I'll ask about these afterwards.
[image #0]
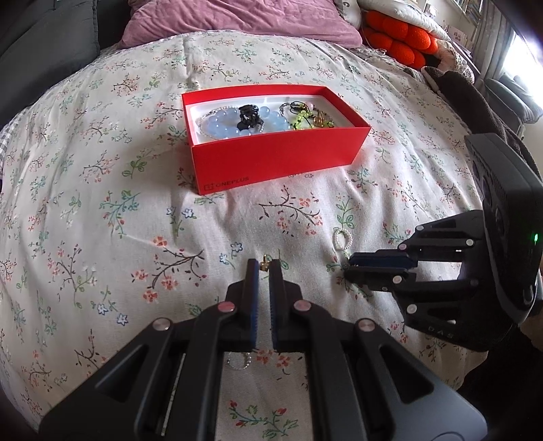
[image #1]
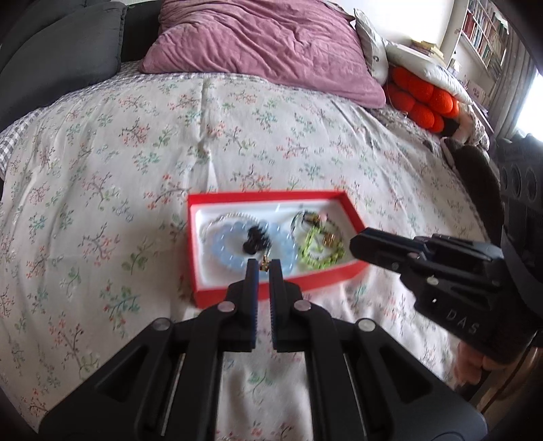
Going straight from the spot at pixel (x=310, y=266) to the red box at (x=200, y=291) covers 10.2cm.
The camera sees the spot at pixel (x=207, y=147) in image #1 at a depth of 29.2cm.
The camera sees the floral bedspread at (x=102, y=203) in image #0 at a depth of 15.8cm.
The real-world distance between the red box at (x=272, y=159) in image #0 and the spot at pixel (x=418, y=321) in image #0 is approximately 16.8cm.
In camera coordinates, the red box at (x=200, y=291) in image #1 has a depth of 13.4cm.
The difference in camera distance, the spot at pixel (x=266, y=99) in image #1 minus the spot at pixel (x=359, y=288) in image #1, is 15.7cm.
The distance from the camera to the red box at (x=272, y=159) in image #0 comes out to 17.5cm.
